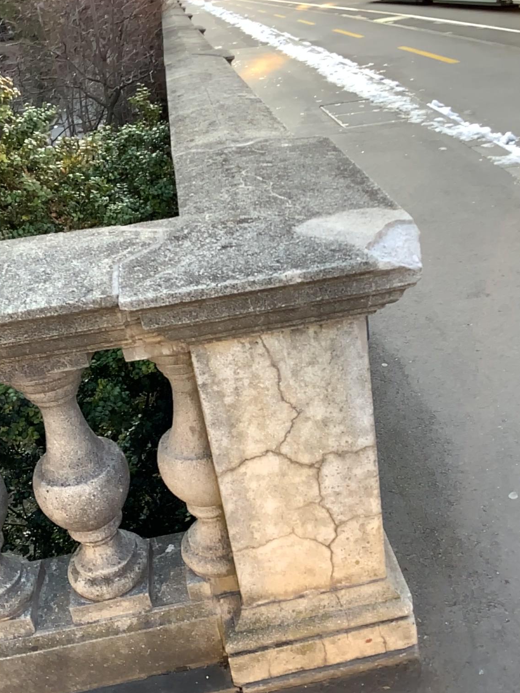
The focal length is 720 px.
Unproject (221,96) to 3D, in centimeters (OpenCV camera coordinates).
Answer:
(-16, -99, 289)

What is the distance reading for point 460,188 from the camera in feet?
16.1

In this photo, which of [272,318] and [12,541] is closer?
[272,318]

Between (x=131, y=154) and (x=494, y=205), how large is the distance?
8.17ft

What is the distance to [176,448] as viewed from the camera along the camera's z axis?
1.59 m

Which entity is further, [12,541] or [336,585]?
[12,541]

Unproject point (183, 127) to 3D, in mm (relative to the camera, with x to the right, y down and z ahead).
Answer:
(-244, -698, 2316)

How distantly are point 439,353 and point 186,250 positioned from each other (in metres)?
1.95

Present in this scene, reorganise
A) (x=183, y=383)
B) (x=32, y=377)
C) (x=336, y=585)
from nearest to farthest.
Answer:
1. (x=32, y=377)
2. (x=183, y=383)
3. (x=336, y=585)

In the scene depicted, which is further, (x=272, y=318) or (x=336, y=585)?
(x=336, y=585)

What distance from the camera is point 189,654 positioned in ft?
5.75

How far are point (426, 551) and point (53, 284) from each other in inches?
52.2

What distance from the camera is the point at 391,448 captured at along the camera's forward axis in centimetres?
246

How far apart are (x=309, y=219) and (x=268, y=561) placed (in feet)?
2.55

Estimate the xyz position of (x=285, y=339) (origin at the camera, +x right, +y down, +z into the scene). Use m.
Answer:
(0.05, -0.01, 1.37)

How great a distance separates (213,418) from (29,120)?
6.95 feet

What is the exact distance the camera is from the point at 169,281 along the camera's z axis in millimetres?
1194

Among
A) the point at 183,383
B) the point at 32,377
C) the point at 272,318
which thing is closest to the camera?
the point at 272,318

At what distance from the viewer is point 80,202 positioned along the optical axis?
298cm

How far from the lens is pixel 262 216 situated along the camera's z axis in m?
1.37

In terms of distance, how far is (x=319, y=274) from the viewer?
3.89 ft

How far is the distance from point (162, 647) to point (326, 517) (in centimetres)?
54

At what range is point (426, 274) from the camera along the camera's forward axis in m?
3.73
